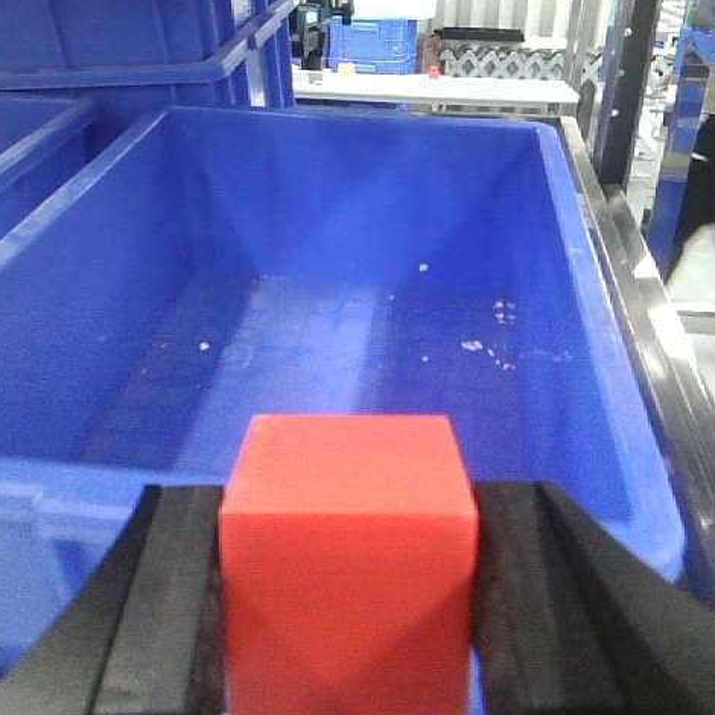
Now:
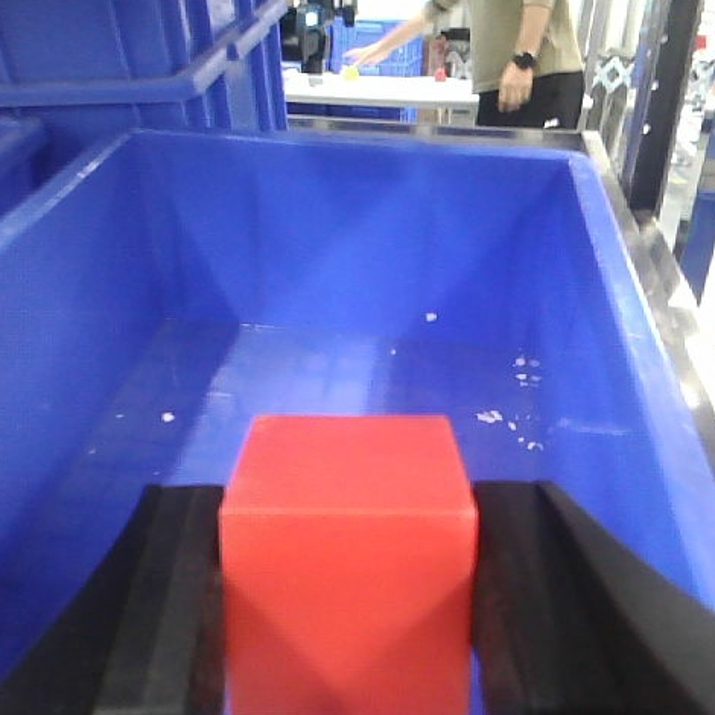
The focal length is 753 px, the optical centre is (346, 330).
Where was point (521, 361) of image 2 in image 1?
[499, 303]
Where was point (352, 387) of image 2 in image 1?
[356, 325]
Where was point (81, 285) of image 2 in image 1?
[134, 232]
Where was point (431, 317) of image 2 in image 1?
[423, 267]
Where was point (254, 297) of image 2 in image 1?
[272, 252]
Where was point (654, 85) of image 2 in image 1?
[620, 74]
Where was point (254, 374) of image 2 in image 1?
[273, 315]
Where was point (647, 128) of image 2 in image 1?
[614, 112]
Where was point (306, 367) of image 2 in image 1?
[317, 309]
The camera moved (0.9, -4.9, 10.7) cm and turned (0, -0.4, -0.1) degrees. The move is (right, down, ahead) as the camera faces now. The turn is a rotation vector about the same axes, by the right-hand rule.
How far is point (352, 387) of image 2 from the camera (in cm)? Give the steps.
In image 1: (356, 325)
Lens distortion: small
With the camera's turn undone = (356, 325) rotated by (0, 0.4, 0.1) degrees = (361, 325)
Parallax in y = 325 - 387 = -62 px
Pixels from centre = 325 - 330 = -5 px
Depth = (focal length · move down - pixels from centre · move ahead) / parallax = (753 · (-4.9) - (-5) · 10.7) / (-62) = (-3689.7 - (-53.5)) / (-62) = -3636.2 / (-62) = 58.6 cm
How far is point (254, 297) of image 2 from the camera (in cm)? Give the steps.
In image 1: (272, 252)
Lens distortion: small
With the camera's turn undone = (272, 252) rotated by (0, 0.4, 0.1) degrees = (277, 252)
Parallax in y = 252 - 297 = -45 px
Pixels from centre = 252 - 330 = -78 px
Depth = (focal length · move down - pixels from centre · move ahead) / parallax = (753 · (-4.9) - (-78) · 10.7) / (-45) = (-3689.7 - (-834.6)) / (-45) = -2855.1 / (-45) = 63.4 cm
